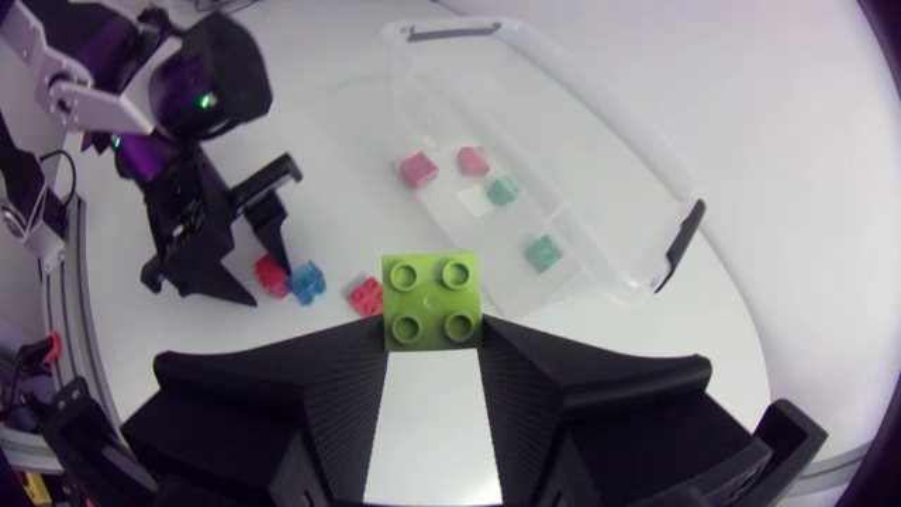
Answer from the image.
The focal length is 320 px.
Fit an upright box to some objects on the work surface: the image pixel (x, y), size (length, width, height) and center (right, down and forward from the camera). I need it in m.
1. blue toy brick: [307, 282]; [0.030, 0.025, 0.031]; [-0.128, 0.031, 0.268] m

